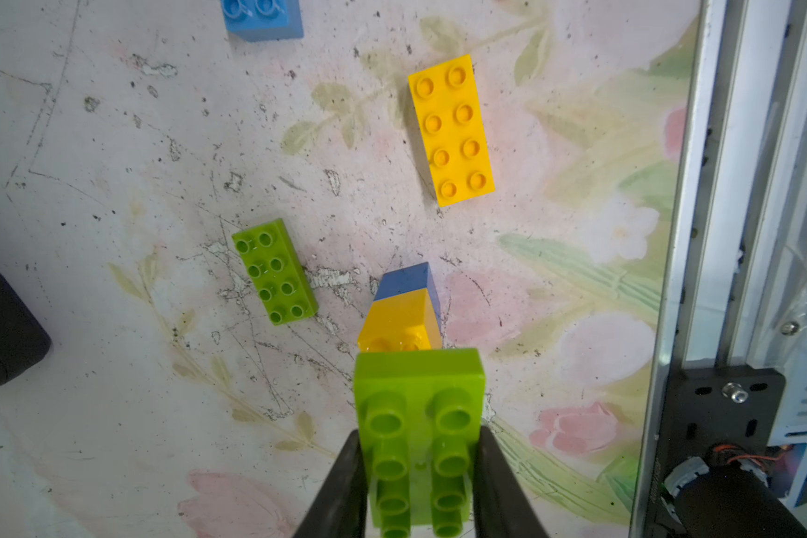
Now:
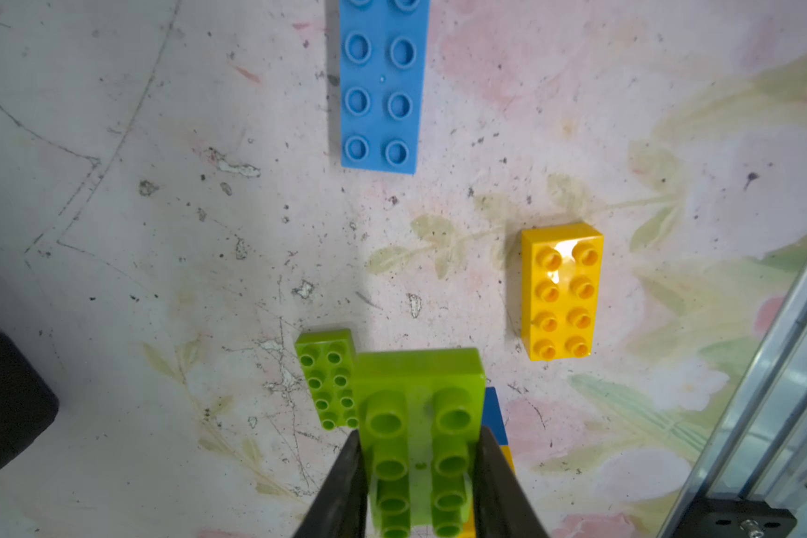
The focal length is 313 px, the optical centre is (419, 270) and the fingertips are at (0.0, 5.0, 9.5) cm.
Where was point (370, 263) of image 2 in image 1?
[285, 144]
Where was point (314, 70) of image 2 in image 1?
out of view
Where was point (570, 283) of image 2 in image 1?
[451, 110]
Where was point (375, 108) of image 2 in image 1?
out of view
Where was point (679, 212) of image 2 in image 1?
[551, 34]
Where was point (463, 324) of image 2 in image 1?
[381, 195]
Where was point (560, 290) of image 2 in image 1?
[442, 117]
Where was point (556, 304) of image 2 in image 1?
[442, 133]
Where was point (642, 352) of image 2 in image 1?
[561, 197]
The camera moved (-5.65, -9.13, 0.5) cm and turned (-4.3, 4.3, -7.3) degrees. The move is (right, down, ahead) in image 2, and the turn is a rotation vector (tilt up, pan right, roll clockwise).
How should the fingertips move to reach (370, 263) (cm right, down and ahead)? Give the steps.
Match in image 1: (285, 144)
Lens distortion: small
Without the rotation = (285, 144) rotated by (4.3, -4.3, 7.3) degrees = (271, 92)
Disparity in y = 92 − 263 = -171 px
Pixels from centre = 92 − 270 = -178 px
Depth = (focal length × move down − pixels from centre × move ahead) / disparity = (313 × (-9.13) − (-178) × 0.5) / (-171) = (-2857.69 − (-89)) / (-171) = -2768.69 / (-171) = 16.2 cm
Right of the camera = (x − centre x) × depth / focal length = (370 − 419) × 16.2 / 313 = -2.5 cm
Down from the camera = (y − centre y) × depth / focal length = (263 − 270) × 16.2 / 313 = -0.4 cm
Offset = (right, down, depth) − fingertips = (-2.5, -0.4, 16.2) − (0.0, 5.0, 9.5) = (-2.5, -5.4, 6.7) cm
Between the fingers? no
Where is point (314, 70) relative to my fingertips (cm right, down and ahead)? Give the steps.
Match in image 1: out of view, so can't triangulate
Depth ≈ 13.4 cm
Right of the camera ≈ -4.5 cm
Down from the camera ≈ -8.0 cm
Offset = (right, down, depth) − fingertips = (-4.5, -8.0, 13.4) − (0.0, 5.0, 9.5) = (-4.5, -13.0, 3.9) cm
Between the fingers? no
